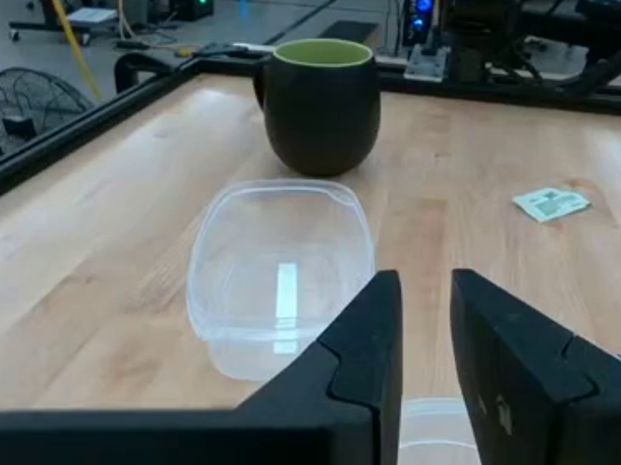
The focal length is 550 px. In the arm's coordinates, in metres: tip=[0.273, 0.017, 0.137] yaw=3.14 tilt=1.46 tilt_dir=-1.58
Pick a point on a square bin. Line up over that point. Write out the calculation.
Square bin: pixel (277, 271)
Where the gripper would land: below the image
Offset right in the image: about -0.063 m
Offset up in the image: about 0.210 m
Image right, in the arm's axes = (cos(yaw), sin(yaw)) = (cos(3.14), sin(3.14)) = (-1.000, 0.002)
Image up, in the arm's axes = (-sin(yaw), cos(yaw)) = (-0.002, -1.000)
Move = offset right * image right + offset up * image up = -0.063 * (-1.000, 0.002) + 0.210 * (-0.002, -1.000) = (0.063, -0.210) m
New position = tip + move = (0.273, 0.017) + (0.063, -0.210) = (0.336, -0.193) m
Length of the move = sqrt(0.063^2 + (-0.210)^2) = 0.219 m
Already lined up (within 0.02 m)? 0.219 >= 0.02, so no
